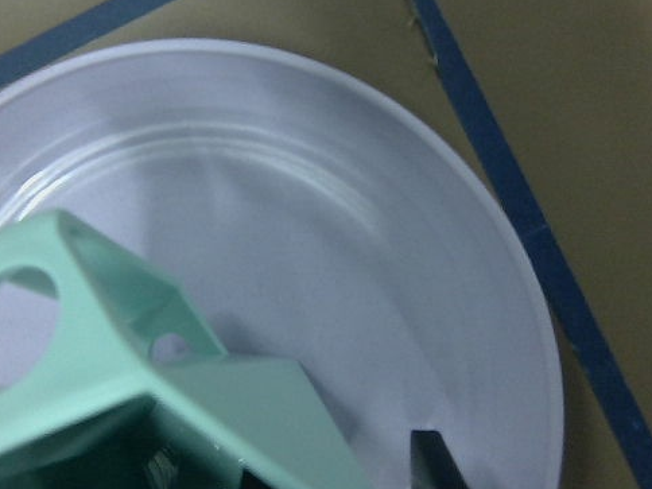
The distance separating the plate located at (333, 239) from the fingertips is 6.4 cm.
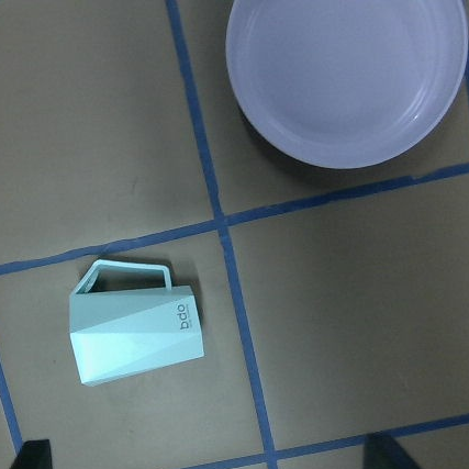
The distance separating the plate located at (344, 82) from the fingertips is 38.7 cm.
